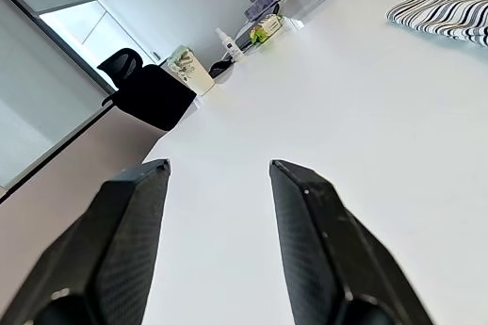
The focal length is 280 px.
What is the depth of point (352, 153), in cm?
21.8
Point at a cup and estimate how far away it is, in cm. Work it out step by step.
Location: (191, 70)
Edges: (182, 80), (200, 62)
Span in the image = √((200 - 182)² + (80 - 62)²) = 25 px
Physical span ≈ 7.9 cm
Distance = focal length · physical span / span in the image = 280 · 7.9 / 25 = 88.5 cm
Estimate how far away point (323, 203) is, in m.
0.07
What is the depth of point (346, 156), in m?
0.22
